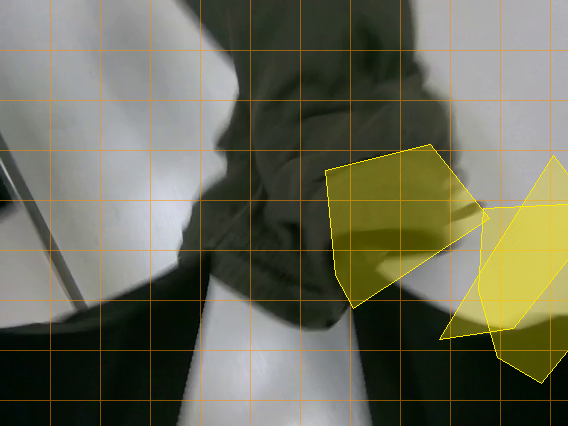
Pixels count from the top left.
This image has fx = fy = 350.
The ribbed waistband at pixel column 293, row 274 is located 11.9 cm from the end effector's fingertips.
